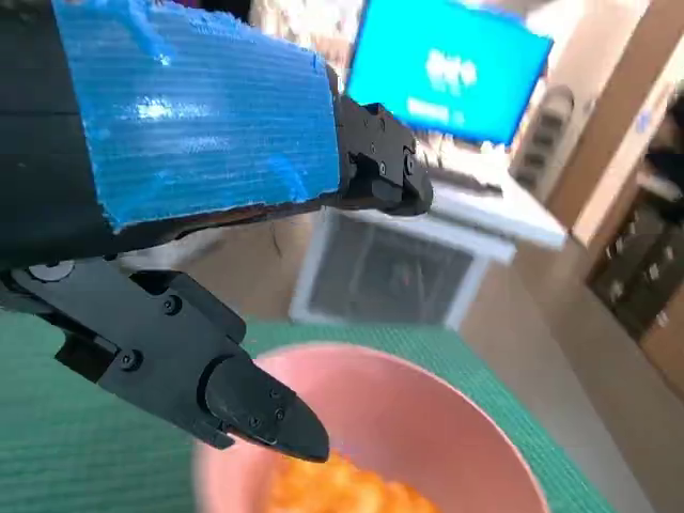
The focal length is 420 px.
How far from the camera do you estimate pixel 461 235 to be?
1.098m

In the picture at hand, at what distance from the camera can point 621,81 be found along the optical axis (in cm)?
306.5

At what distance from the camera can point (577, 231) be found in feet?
9.967

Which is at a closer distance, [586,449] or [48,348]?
[48,348]

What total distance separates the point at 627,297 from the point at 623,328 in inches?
7.29

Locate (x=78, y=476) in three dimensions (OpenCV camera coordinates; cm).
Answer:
(-16.9, 13.9, 26.7)

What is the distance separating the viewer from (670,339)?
6.757 feet

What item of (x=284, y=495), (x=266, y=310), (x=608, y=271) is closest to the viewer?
(x=284, y=495)

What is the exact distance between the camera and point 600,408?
66.53 inches

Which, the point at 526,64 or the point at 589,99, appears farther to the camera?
the point at 589,99

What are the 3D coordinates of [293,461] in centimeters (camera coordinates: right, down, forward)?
(-3.0, 12.9, 26.6)

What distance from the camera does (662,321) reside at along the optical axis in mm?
2136

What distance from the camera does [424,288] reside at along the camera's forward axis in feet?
4.735

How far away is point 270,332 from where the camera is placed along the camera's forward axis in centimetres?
46.2

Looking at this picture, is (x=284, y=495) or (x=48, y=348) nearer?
(x=284, y=495)

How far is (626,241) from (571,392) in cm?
130.7

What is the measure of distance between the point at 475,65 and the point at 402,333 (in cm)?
89.1

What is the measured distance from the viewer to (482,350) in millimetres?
1832

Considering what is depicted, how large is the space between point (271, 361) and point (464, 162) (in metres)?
1.221

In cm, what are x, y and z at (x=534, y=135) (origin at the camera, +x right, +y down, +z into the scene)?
(160.3, -102.5, 343.8)

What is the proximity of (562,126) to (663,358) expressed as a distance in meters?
2.069

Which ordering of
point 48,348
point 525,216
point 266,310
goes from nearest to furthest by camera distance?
point 48,348, point 525,216, point 266,310

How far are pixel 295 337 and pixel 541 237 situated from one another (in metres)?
0.837
